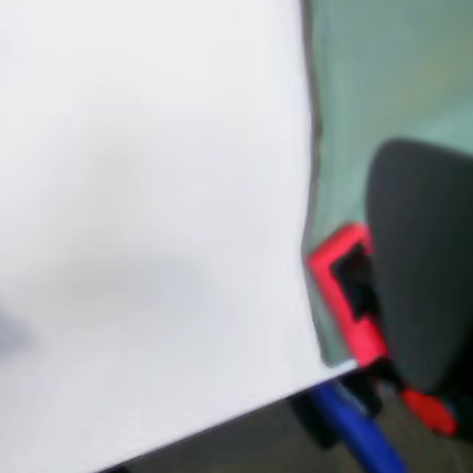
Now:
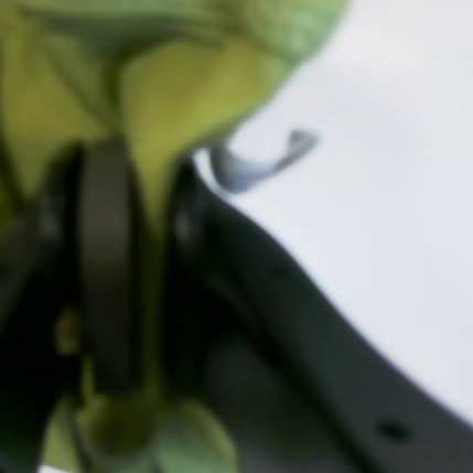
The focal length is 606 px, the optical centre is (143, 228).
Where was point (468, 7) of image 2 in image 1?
out of view
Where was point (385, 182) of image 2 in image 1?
out of view
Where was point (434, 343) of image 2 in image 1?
[89, 108]
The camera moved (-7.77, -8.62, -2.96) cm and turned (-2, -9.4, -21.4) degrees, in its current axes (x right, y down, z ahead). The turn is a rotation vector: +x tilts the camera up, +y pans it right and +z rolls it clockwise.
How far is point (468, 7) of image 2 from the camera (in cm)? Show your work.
Same point in image 1: out of view, so can't triangulate
Depth ≈ 19.3 cm
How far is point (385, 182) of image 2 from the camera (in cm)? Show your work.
Same point in image 1: out of view, so can't triangulate
Depth ≈ 20.4 cm
